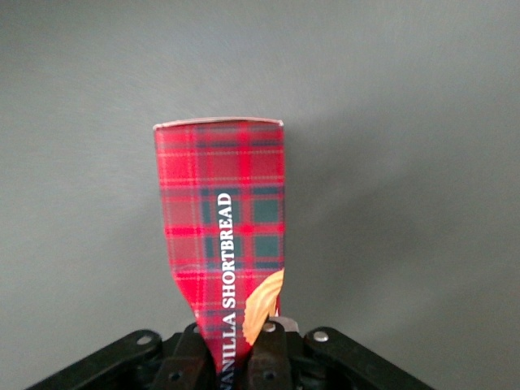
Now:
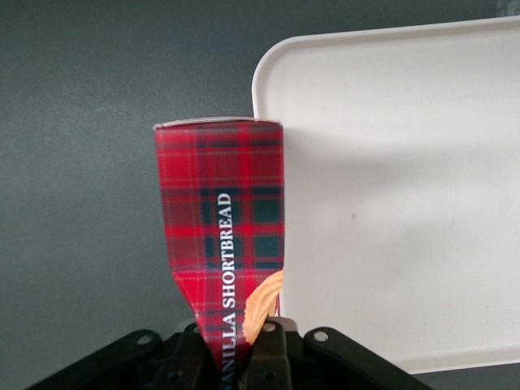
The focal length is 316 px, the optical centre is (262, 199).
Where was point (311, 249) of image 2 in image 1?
out of view
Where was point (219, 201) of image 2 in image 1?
moved
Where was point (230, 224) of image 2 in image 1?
moved
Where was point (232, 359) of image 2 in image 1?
moved
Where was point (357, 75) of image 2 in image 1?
out of view
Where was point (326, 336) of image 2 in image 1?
on the gripper
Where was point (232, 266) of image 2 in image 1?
moved
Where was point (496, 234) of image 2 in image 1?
out of view
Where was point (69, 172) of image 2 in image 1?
out of view
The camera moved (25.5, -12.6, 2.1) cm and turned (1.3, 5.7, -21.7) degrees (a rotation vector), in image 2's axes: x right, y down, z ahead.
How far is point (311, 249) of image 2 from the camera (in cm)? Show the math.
In image 1: out of view, so can't triangulate
Estimated depth ≈ 24.5 cm
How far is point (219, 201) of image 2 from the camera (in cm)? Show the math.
In image 1: it moved, so can't triangulate
Estimated depth ≈ 9.7 cm
